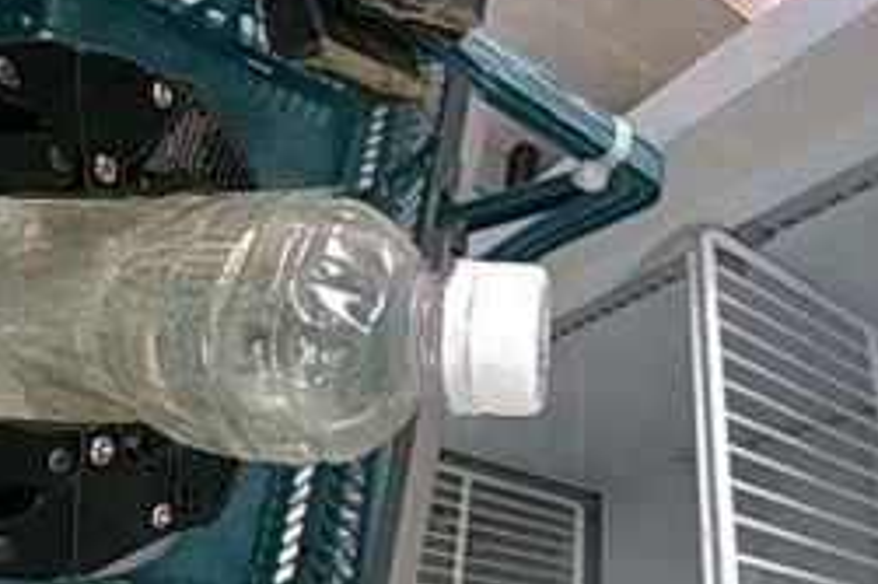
[request] What's the distance from my viewpoint to the cap?
[reply] 13.8 cm
[request] Is the breadth of the cap smaller than 3.5 cm?
[reply] yes
